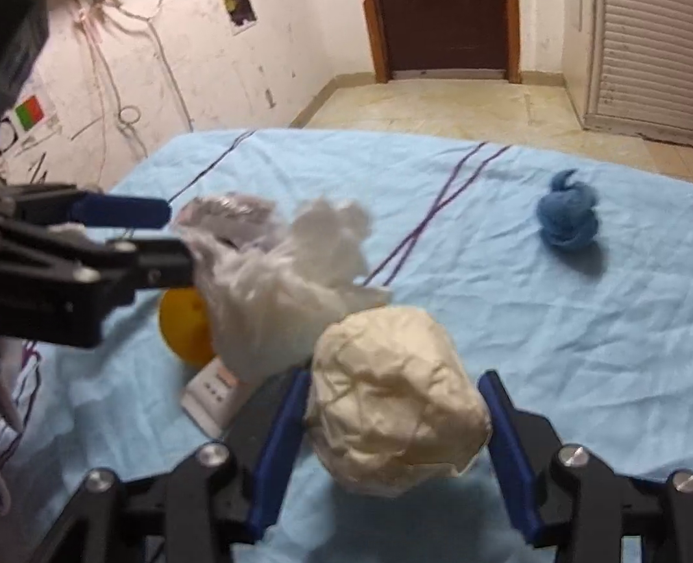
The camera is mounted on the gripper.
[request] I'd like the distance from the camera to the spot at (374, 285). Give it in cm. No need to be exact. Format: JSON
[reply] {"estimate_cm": 19}
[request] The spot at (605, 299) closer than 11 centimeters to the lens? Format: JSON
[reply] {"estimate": false}
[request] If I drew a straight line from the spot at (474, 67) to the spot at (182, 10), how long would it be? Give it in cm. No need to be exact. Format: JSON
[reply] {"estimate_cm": 173}
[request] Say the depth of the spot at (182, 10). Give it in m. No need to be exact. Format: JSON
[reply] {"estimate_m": 1.13}
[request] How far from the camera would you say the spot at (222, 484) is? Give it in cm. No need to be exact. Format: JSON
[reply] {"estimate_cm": 7}
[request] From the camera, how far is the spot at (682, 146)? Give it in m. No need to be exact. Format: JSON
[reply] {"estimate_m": 1.37}
